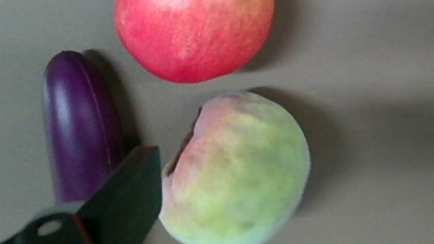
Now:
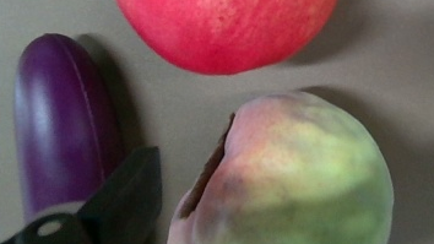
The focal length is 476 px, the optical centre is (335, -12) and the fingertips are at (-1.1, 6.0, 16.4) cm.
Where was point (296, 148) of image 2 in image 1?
[239, 131]
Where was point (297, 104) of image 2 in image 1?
[242, 102]
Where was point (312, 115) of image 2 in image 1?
[251, 109]
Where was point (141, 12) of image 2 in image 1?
[136, 46]
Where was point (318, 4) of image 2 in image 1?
[252, 37]
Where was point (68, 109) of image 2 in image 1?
[82, 107]
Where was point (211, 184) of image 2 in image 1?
[183, 154]
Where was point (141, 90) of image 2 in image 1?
[134, 90]
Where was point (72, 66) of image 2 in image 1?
[84, 76]
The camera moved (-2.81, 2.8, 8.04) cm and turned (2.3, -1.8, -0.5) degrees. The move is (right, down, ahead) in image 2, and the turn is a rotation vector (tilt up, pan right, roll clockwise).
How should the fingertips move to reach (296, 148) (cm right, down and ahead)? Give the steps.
Same point in image 1: (239, 131)
Lens distortion: small
Without the rotation = (239, 131) rotated by (-2.3, 1.8, 0.5) degrees = (252, 150)
Disparity in x = 252 - 296 = -44 px
Pixels from centre = 252 - 335 = -83 px
Depth = (focal length · move right - pixels from centre · move ahead) / disparity = (476 · (-2.81) - (-83) · 8.04) / (-44) = (-1337.56 - (-667.32)) / (-44) = -670.24 / (-44) = 15.2 cm
Right of the camera = (x - centre x) · depth / focal length = (296 - 335) · 15.2 / 476 = -1.2 cm
Down from the camera = (y - centre y) · depth / focal length = (148 - (-12)) · 15.2 / 476 = 5.1 cm
Offset = (right, down, depth) - fingertips = (-1.2, 5.1, 15.2) - (-1.1, 6.0, 16.4) = (-0.1, -0.9, -1.2) cm
If I closed now, would that point be between the fingertips? yes
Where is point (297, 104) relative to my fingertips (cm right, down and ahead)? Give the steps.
Same point in image 1: (242, 102)
Lens distortion: small
Without the rotation = (242, 102) rotated by (-2.3, 1.8, 0.5) degrees = (255, 121)
Disparity in x = 255 - 297 = -42 px
Pixels from centre = 255 - 335 = -80 px
Depth = (focal length · move right - pixels from centre · move ahead) / disparity = (476 · (-2.81) - (-80) · 8.04) / (-42) = (-1337.56 - (-643.2)) / (-42) = -694.36 / (-42) = 16.5 cm
Right of the camera = (x - centre x) · depth / focal length = (297 - 335) · 16.5 / 476 = -1.3 cm
Down from the camera = (y - centre y) · depth / focal length = (104 - (-12)) · 16.5 / 476 = 4.0 cm
Offset = (right, down, depth) - fingertips = (-1.3, 4.0, 16.5) - (-1.1, 6.0, 16.4) = (-0.2, -2.0, 0.1) cm
If I closed now, would that point be between the fingertips? no
